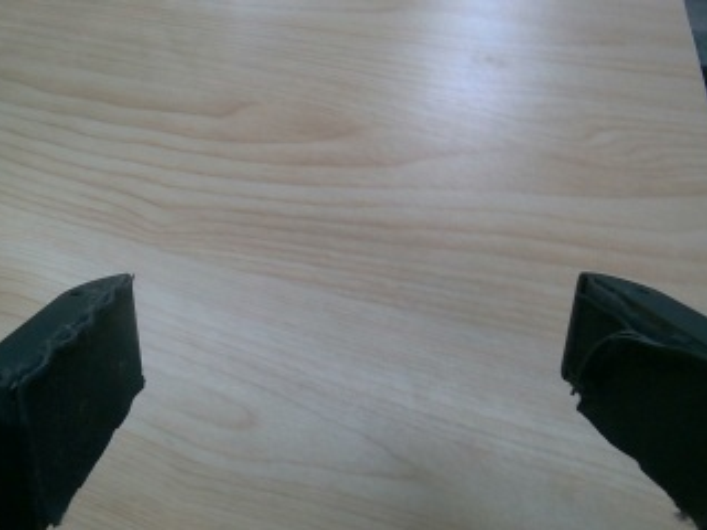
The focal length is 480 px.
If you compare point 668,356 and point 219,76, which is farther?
point 219,76

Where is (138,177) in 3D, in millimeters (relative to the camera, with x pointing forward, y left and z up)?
(184, 86, 35)

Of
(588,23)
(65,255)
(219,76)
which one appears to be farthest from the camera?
(588,23)

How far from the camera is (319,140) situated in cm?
20.1

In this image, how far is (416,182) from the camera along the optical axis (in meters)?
0.192

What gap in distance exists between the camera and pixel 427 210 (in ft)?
0.605

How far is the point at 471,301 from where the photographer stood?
0.540 feet

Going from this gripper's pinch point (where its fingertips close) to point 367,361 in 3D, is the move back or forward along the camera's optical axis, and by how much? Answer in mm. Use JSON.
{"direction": "forward", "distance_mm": 38}

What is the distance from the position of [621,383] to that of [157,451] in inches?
4.53

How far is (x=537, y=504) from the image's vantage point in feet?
0.433

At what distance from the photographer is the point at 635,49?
249mm

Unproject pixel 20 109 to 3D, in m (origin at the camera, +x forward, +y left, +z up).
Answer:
(0.201, 0.149, 0.070)

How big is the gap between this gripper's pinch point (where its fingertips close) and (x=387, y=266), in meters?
0.059

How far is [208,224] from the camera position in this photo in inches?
6.85

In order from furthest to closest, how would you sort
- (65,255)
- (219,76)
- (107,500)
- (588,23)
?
(588,23)
(219,76)
(65,255)
(107,500)

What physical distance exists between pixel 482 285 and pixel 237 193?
9.6 cm

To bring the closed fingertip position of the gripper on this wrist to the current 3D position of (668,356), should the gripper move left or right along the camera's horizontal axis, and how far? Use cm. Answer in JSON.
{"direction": "right", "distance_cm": 4.6}

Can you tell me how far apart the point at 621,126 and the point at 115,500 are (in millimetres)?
237

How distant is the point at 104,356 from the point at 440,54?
0.219 metres

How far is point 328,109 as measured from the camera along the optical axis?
0.212 meters

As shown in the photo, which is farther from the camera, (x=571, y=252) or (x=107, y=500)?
(x=571, y=252)

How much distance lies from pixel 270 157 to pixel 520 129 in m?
0.108

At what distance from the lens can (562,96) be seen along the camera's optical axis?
226 mm

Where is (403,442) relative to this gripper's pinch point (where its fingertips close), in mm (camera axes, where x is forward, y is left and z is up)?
(25, -15, -44)

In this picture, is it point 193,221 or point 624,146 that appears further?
point 624,146

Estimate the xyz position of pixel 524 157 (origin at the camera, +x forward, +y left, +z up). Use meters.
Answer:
(0.203, -0.070, 0.044)

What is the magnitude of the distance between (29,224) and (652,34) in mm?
305
